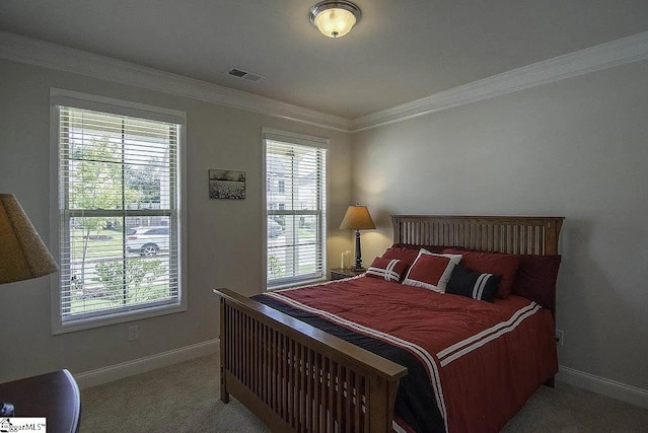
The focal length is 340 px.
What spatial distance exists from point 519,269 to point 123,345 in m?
3.31

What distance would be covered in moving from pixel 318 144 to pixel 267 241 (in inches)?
54.1

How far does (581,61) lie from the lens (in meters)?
2.65

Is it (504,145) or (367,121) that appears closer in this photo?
(504,145)

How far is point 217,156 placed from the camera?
3414 millimetres

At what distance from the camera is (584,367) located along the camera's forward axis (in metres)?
2.70

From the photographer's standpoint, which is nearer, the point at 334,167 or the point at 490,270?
the point at 490,270

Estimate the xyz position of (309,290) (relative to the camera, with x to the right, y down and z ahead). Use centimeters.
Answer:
(-12, 61, 286)

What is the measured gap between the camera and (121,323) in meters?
2.87

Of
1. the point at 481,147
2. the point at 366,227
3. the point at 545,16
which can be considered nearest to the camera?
the point at 545,16

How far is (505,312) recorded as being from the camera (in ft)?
7.59

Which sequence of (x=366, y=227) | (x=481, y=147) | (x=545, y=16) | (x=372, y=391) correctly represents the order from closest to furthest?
(x=372, y=391) → (x=545, y=16) → (x=481, y=147) → (x=366, y=227)

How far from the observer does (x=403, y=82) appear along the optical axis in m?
3.24

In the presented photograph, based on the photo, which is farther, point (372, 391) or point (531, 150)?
point (531, 150)

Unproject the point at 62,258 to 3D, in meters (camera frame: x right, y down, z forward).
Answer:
(-1.99, 0.31, 2.61)

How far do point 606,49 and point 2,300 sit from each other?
4674 millimetres

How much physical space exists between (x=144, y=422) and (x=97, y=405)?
1.55 feet

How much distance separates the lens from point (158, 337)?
307 centimetres

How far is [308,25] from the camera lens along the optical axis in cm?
225

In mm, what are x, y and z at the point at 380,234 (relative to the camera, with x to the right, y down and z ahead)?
(703, 225, 4271)

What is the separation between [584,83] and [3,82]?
168 inches

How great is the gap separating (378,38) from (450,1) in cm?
54

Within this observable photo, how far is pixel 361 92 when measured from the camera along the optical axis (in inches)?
138
